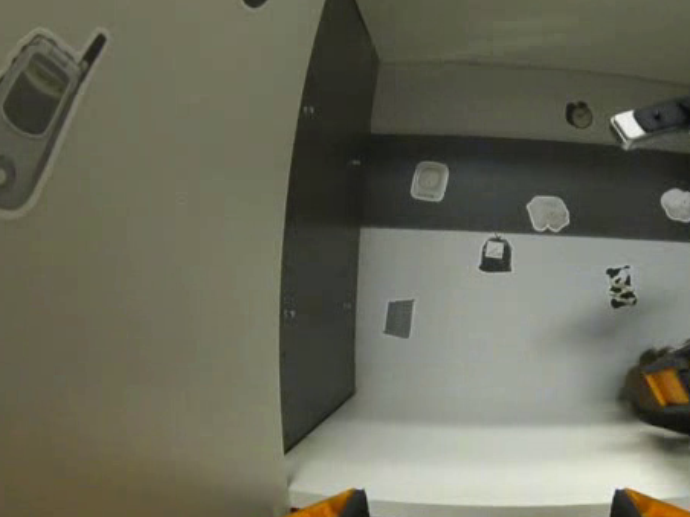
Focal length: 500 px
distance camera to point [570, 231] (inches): 18.5
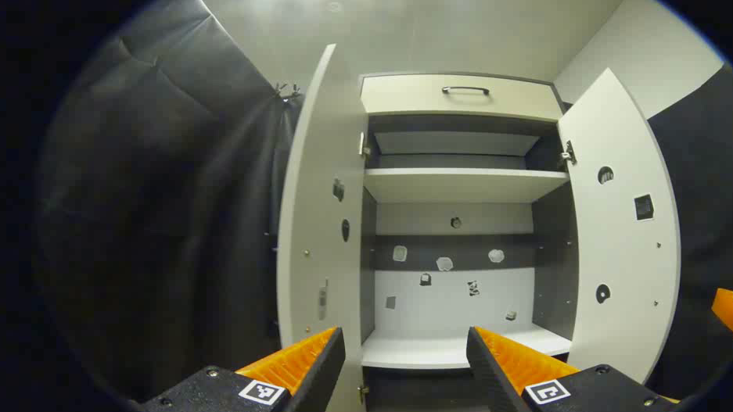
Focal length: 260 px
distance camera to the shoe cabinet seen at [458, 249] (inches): 26.1
